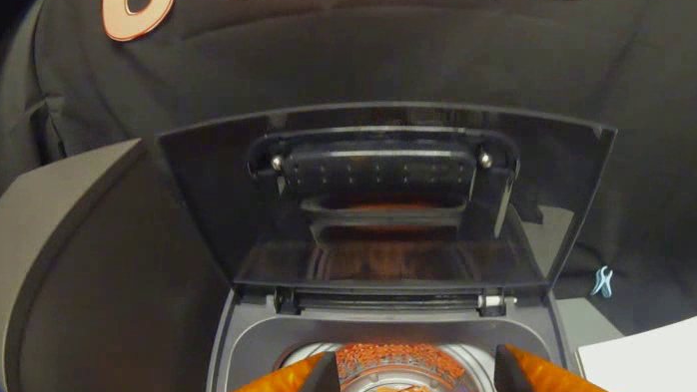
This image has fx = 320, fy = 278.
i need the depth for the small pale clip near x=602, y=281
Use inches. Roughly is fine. about 33 in
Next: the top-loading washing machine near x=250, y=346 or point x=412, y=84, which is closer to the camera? the top-loading washing machine near x=250, y=346
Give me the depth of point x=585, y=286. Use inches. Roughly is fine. about 36 in
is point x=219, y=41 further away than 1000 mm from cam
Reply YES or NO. NO
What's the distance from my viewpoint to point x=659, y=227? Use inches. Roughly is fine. about 28 in
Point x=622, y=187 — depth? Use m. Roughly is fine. about 0.66 m
